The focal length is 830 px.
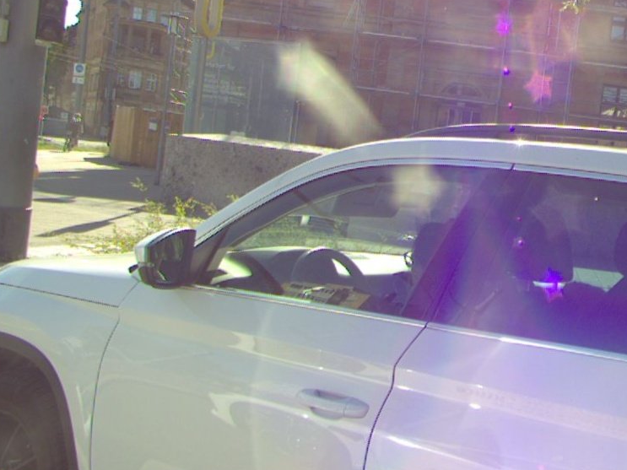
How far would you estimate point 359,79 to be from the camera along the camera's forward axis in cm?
3352

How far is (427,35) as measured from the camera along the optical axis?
3201 centimetres

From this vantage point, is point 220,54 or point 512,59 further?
point 512,59

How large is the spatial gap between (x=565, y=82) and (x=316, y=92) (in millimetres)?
11998

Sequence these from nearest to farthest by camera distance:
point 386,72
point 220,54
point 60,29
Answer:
point 60,29, point 220,54, point 386,72

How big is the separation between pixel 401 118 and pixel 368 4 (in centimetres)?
471

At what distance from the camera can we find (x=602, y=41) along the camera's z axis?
3110cm

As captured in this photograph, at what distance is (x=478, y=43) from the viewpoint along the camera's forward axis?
101 feet

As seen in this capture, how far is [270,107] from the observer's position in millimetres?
25208

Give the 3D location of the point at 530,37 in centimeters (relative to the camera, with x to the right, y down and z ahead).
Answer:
(806, -716, 3026)

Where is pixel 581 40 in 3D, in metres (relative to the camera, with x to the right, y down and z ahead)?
(10.45, -7.37, 31.30)

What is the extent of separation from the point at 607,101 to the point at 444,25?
374 inches

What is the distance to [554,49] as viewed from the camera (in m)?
31.6

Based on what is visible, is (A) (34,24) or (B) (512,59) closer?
(A) (34,24)

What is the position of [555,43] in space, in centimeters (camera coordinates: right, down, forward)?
(940, -724, 3136)

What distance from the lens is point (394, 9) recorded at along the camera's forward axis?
33171mm

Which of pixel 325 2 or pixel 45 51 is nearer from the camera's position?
pixel 45 51

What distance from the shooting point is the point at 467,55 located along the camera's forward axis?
3163 cm

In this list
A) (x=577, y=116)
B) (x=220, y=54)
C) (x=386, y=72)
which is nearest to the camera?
(x=220, y=54)

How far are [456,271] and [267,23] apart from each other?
30.7 meters

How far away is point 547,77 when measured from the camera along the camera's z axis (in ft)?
104

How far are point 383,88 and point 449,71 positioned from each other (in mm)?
2681

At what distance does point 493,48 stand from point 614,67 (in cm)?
473
